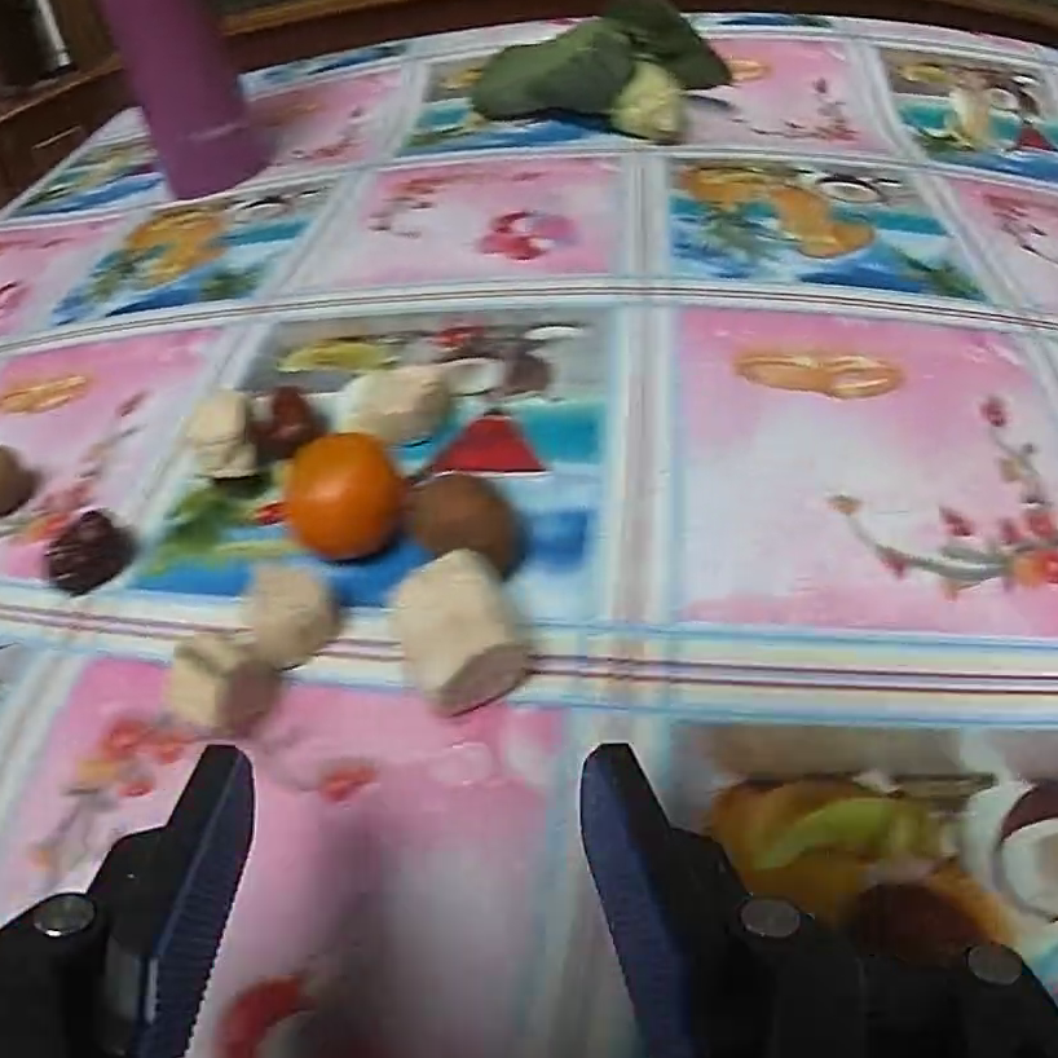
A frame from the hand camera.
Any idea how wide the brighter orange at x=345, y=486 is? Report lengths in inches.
1.1
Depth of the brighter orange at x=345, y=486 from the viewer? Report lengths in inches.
7.3
